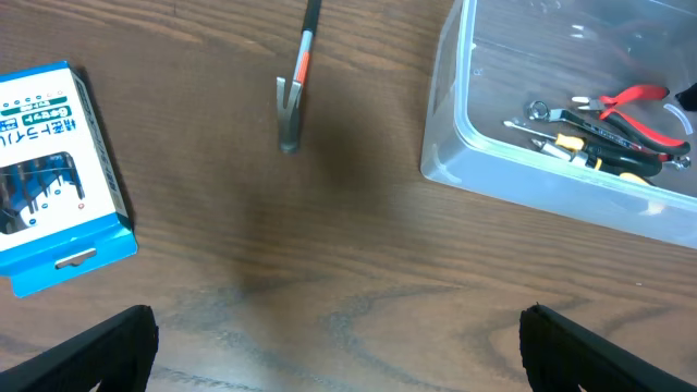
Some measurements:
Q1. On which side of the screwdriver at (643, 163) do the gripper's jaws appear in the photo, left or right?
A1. left

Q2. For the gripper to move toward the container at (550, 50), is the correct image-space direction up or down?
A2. up

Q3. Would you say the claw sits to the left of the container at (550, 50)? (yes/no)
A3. yes

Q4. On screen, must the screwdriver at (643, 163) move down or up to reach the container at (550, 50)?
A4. up

